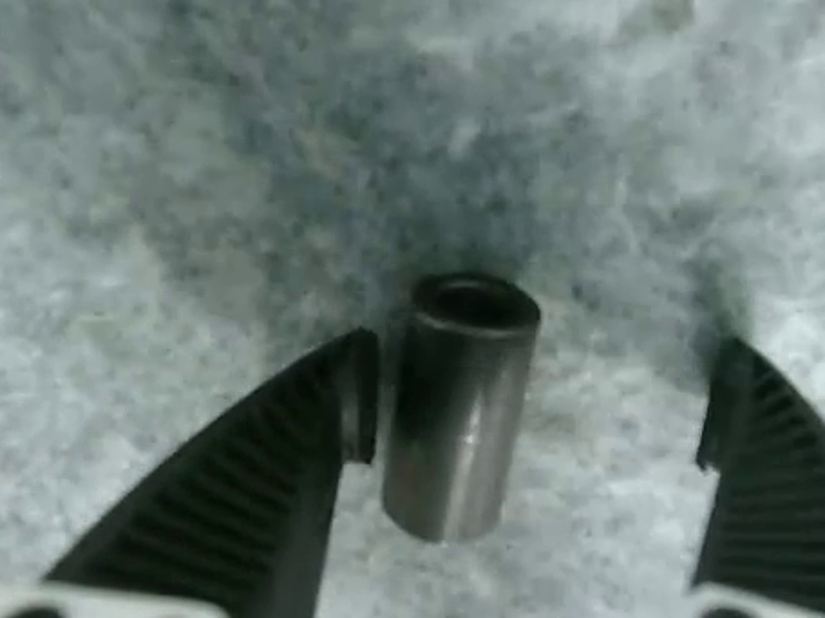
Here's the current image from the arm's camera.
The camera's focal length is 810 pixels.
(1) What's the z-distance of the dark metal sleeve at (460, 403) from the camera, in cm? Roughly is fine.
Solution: 11
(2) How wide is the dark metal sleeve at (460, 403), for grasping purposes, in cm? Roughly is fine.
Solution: 2
